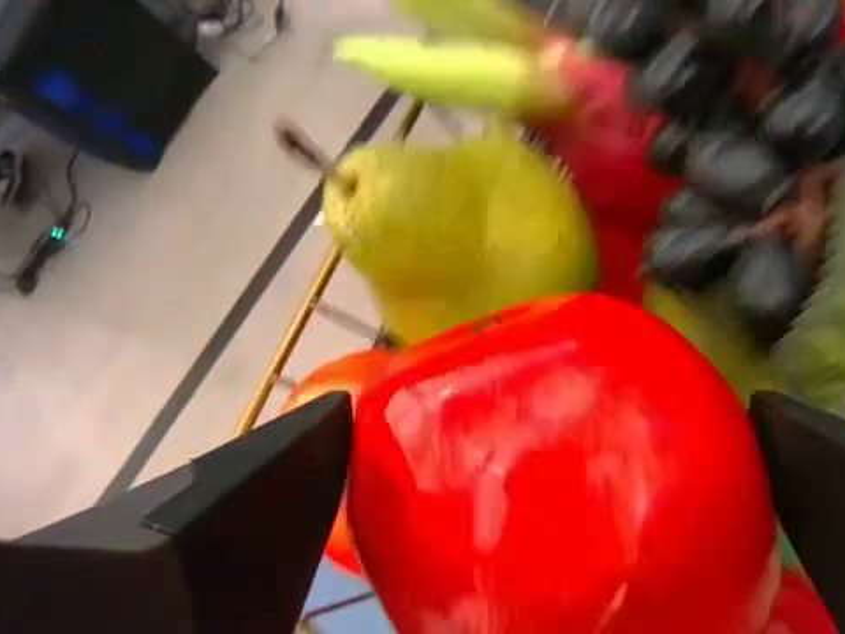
<question>Reading the photo as a north-up map, which of the red apple at (565, 467) or the yellow-green pear at (449, 224) would you reach first when walking in from its northern edge? Answer in JSON.</question>
<answer>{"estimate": "the yellow-green pear"}</answer>
<question>Trimming the image upward from its lower edge, which of the red apple at (565, 467) or the yellow-green pear at (449, 224) is the first to be trimmed off? Answer in JSON.</question>
<answer>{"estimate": "the red apple"}</answer>
<question>With fake shallow focus locked on the nearest part of the scene, which of the red apple at (565, 467) or the yellow-green pear at (449, 224) would look softer? Answer in JSON.</question>
<answer>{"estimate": "the yellow-green pear"}</answer>
<question>With view-space z negative in front of the camera, would the red apple at (565, 467) or the yellow-green pear at (449, 224) have a z of greater magnitude? Answer the red apple at (565, 467) or the yellow-green pear at (449, 224). Answer in JSON.</question>
<answer>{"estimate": "the yellow-green pear"}</answer>
